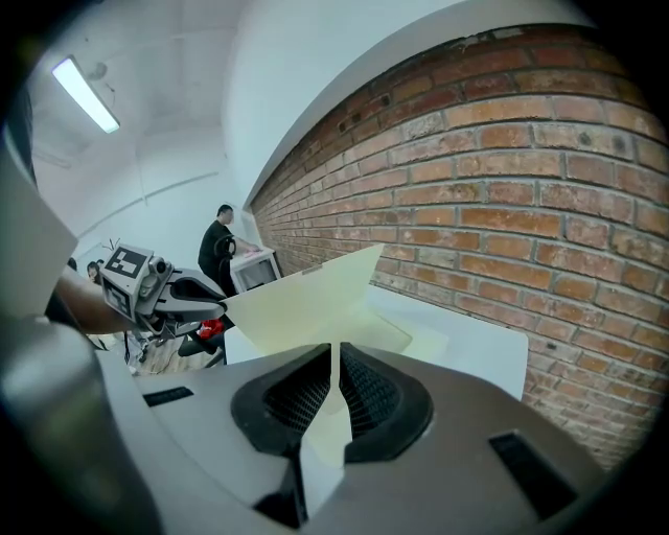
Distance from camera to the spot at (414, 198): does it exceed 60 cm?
no
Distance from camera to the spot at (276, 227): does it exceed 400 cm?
no
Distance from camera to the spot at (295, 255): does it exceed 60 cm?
yes
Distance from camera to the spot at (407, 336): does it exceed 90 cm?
no
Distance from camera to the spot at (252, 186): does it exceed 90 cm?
yes
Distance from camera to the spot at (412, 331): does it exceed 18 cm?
yes
